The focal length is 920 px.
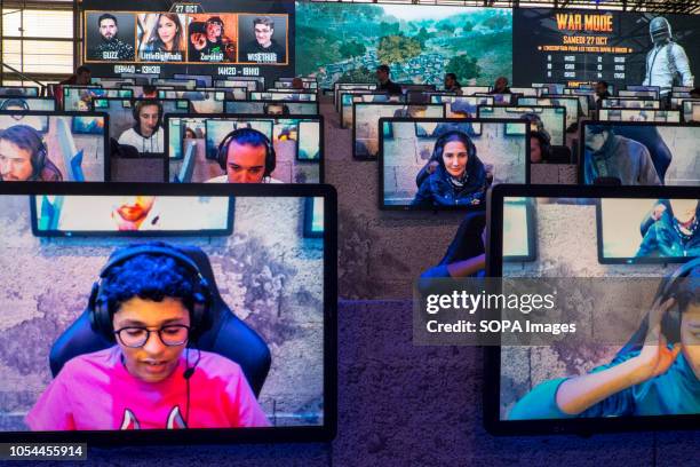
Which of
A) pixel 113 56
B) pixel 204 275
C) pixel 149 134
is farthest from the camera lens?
pixel 113 56

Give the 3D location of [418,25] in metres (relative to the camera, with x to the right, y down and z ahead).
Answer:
(1.36, -4.16, 18.39)

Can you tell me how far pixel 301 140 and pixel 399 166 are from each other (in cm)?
41

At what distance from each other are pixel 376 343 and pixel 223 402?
0.75 ft

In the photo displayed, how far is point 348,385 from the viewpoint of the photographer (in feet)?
4.17

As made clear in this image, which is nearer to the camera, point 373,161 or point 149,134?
point 373,161

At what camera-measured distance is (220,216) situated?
117 centimetres

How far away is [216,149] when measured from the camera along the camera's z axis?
11.6 feet

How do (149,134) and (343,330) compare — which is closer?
(343,330)

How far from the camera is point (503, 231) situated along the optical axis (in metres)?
1.20

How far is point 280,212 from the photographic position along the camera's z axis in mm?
1183

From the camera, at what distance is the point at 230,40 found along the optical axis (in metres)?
17.2

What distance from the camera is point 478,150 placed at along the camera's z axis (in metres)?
3.51

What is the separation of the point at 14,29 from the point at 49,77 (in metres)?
1.35

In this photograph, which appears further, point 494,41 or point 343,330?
point 494,41

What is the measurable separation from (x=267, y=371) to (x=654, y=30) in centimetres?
1971

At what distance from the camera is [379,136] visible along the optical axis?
352 centimetres

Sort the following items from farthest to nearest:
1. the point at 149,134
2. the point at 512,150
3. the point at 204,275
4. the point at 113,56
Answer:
the point at 113,56
the point at 149,134
the point at 512,150
the point at 204,275

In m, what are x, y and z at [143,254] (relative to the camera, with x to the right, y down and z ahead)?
(-0.26, 0.03, 1.15)

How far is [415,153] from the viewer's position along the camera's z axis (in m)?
3.52

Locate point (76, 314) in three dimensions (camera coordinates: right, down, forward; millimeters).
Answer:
(-340, 100, 1140)

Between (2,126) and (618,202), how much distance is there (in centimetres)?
290

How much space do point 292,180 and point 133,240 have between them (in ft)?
7.84
